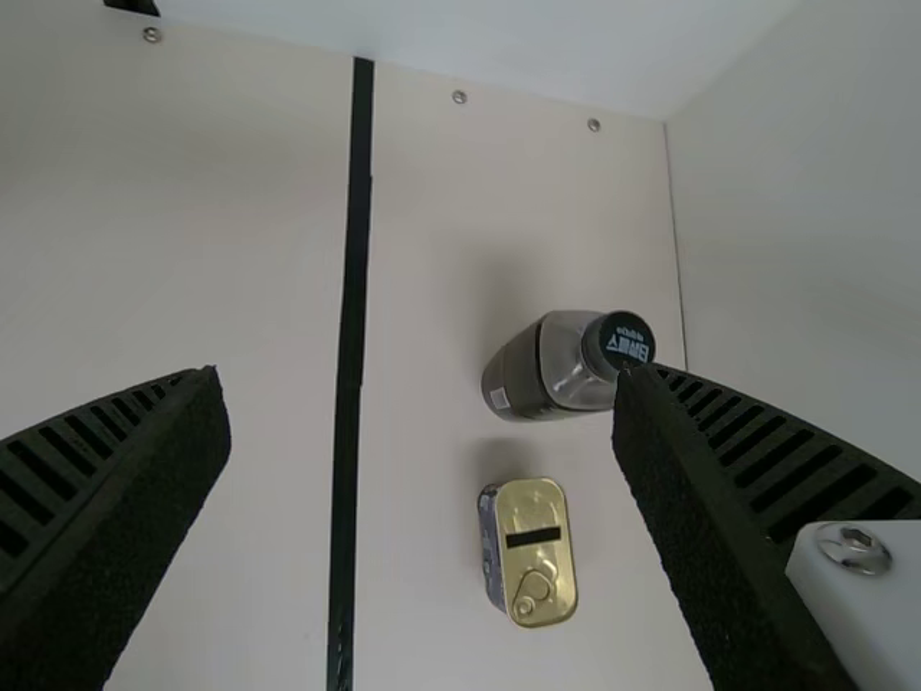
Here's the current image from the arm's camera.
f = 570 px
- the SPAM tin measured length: 0.100 m.
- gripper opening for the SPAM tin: 0.065 m.
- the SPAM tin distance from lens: 0.401 m.
